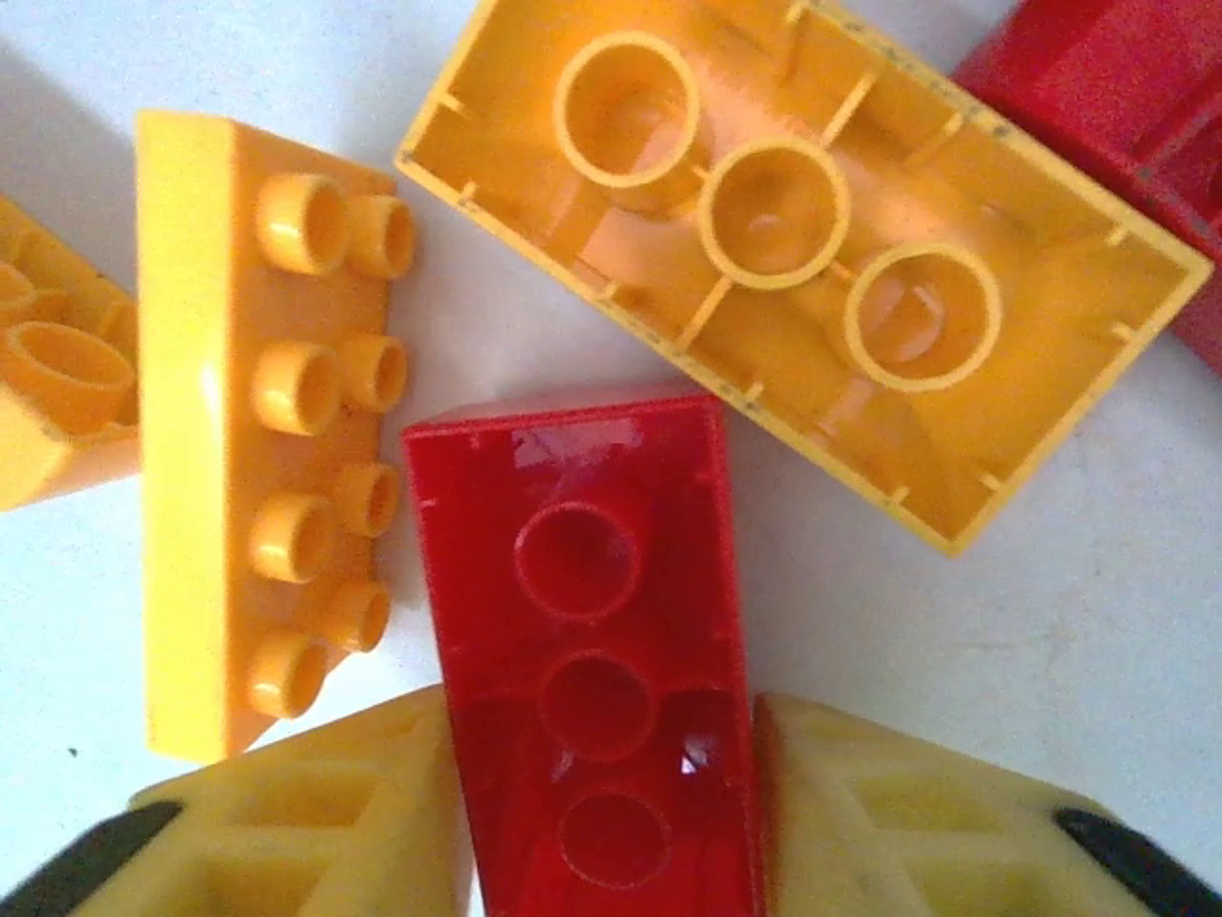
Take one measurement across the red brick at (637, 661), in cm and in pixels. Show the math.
Actual size ≈ 3.1 cm
Edge pixels: (445, 680), (743, 652)
Size in pixels = √((743 - 445)² + (680 - 652)²) = 299 px
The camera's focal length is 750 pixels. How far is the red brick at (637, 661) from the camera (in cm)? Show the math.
Distance from the camera = focal length × actual size / size in pixels = 750 × 3.1 / 299 = 7.8 cm
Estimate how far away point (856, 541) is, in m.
0.092
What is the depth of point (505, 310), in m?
0.094
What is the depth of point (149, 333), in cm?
6.7
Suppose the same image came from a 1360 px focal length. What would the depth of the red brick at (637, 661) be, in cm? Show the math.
Distance from the camera = focal length × actual size / size in pixels = 1360 × 3.1 / 299 = 14.1 cm
